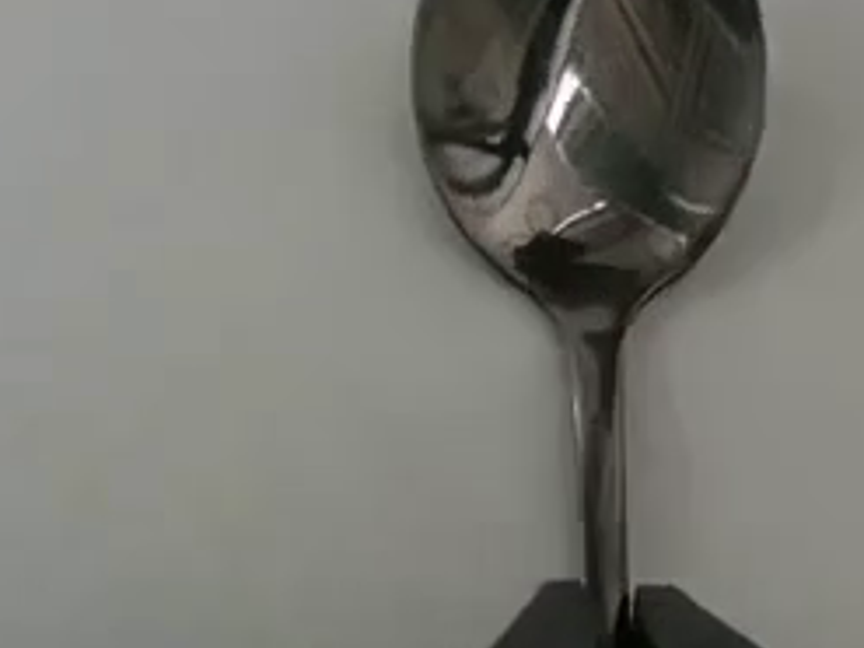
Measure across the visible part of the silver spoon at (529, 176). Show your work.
True size: about 3.2 cm
Edge pixels: (421, 143), (719, 234)
Size in pixels = sqrt((719 - 421)^2 + (234 - 143)^2) = 312 px
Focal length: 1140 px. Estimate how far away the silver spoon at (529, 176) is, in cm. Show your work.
Distance = focal length * true size / size in pixels = 1140 * 3.2 / 312 = 11.7 cm
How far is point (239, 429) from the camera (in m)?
0.115
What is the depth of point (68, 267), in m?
0.120
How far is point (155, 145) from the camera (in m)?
0.126
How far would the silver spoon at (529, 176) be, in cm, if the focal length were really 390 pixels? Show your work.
Distance = focal length * true size / size in pixels = 390 * 3.2 / 312 = 4.0 cm
